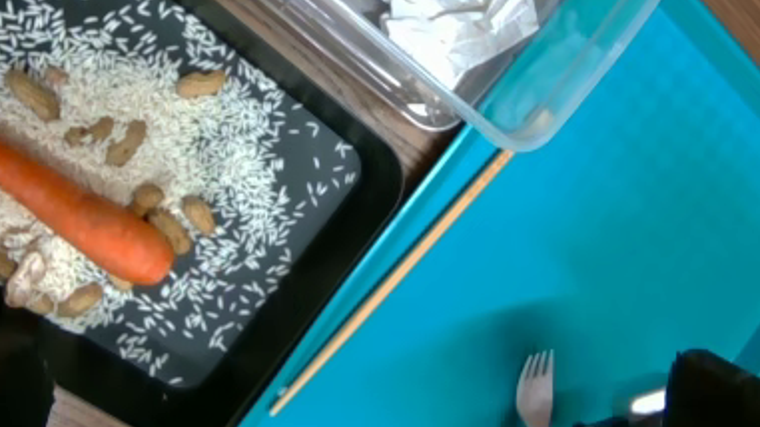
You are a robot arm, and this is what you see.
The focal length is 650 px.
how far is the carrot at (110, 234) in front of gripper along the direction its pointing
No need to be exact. Approx. 19 centimeters.
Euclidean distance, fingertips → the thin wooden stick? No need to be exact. About 30 centimeters straight-line.
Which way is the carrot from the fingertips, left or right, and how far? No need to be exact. Should be 12 centimeters to the left.
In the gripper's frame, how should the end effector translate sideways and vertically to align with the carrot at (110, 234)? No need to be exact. The gripper should go 12 centimeters to the left and 10 centimeters down.
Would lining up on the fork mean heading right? yes
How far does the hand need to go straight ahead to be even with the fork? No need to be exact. Still 23 centimeters.
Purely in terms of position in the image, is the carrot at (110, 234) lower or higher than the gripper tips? In the image, the carrot at (110, 234) appears higher than the gripper tips.
